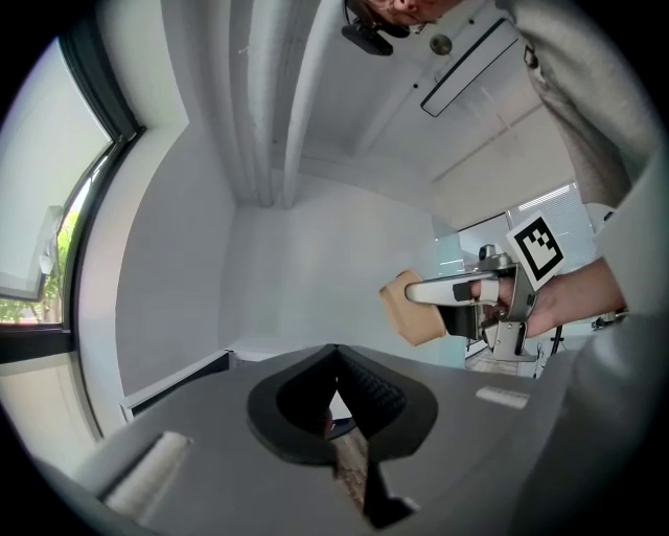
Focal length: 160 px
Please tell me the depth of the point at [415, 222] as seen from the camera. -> Estimated at 1.92m.
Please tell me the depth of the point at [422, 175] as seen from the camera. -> Estimated at 2.47m.
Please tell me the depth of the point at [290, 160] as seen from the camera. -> Estimated at 0.91m.
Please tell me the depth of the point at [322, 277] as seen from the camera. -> Estimated at 1.44m.
